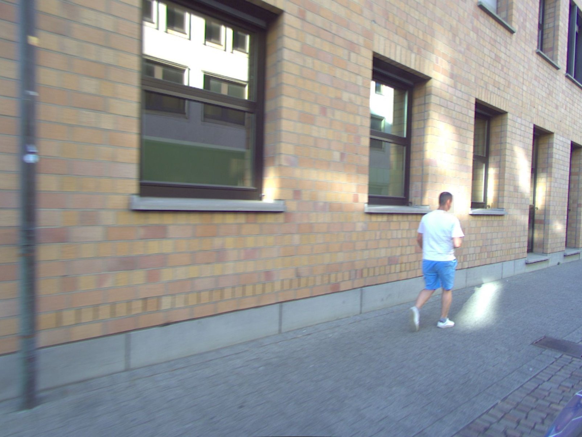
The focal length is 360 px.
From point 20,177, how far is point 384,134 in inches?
187

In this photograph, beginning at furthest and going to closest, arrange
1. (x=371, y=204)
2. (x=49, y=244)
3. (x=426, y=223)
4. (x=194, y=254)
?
(x=371, y=204)
(x=426, y=223)
(x=194, y=254)
(x=49, y=244)

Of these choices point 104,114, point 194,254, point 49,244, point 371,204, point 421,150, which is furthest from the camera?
point 421,150

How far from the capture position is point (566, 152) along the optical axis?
1005 centimetres

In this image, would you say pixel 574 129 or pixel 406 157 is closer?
pixel 406 157

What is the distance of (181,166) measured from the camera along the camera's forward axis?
3.78 m

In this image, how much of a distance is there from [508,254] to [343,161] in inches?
212

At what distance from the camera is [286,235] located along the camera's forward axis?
4.13 meters

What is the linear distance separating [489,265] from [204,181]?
6.23m

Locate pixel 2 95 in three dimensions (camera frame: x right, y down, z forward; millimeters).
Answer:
(-2009, -819, 2540)

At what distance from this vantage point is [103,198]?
9.67 feet

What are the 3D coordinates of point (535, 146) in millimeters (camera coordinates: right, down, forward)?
(6744, -1916, 9805)

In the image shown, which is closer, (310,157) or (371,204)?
(310,157)

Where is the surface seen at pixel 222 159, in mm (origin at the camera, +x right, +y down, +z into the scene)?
(-763, -631, 4015)

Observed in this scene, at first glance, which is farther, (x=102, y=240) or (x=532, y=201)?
(x=532, y=201)

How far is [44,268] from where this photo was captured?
2.75 m

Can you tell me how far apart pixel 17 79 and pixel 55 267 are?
131 centimetres

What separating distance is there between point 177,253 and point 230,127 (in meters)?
1.45

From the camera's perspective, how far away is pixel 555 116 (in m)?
9.36

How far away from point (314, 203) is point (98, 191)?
91.8 inches

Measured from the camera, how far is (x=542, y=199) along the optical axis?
9.75 meters

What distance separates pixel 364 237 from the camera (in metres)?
4.95

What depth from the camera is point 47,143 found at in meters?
2.71
